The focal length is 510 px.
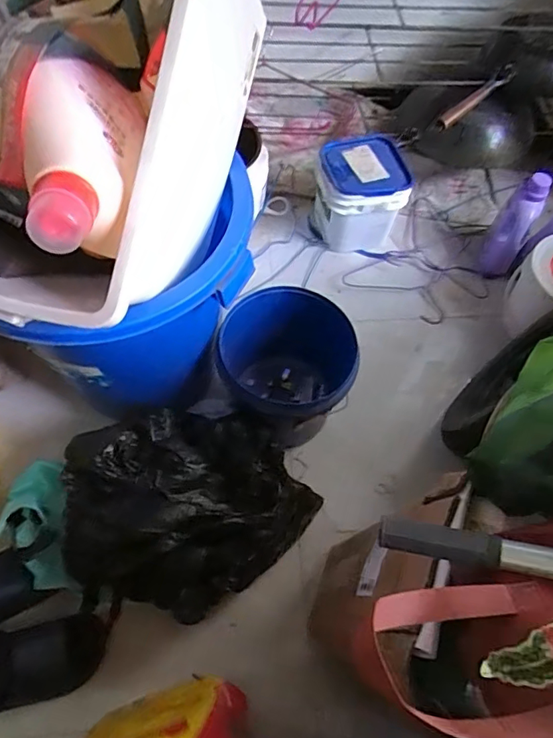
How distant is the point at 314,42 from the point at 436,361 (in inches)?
52.32

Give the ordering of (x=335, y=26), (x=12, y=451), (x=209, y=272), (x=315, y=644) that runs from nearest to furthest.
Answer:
(x=209, y=272)
(x=315, y=644)
(x=12, y=451)
(x=335, y=26)

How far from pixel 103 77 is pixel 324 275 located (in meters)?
0.864

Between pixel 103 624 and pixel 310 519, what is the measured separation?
1.438ft

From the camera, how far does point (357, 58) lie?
56.38 inches

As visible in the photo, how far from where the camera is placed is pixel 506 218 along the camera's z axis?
135.0cm

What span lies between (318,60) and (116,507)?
4.245ft

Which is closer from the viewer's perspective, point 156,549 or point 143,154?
point 143,154

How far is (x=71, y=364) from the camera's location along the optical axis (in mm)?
826

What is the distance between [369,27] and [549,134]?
2.341ft

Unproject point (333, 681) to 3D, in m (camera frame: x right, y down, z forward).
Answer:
(0.098, 0.539, 0.879)

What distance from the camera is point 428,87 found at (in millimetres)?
1468

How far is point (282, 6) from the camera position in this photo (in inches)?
47.39

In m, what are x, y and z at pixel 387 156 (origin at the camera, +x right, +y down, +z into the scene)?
(0.272, -0.519, 1.244)

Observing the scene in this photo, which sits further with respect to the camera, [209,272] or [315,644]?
[315,644]

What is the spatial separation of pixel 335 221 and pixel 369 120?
45.2 centimetres

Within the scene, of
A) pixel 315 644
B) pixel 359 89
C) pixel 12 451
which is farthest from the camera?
pixel 359 89

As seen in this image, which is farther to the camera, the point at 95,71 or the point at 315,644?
the point at 315,644

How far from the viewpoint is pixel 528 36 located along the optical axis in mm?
1247

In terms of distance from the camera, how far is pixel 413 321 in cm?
133.4

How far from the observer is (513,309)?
133.8 cm

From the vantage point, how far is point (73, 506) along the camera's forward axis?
0.782 meters

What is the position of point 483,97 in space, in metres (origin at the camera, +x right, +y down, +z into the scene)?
(0.592, -0.778, 1.455)
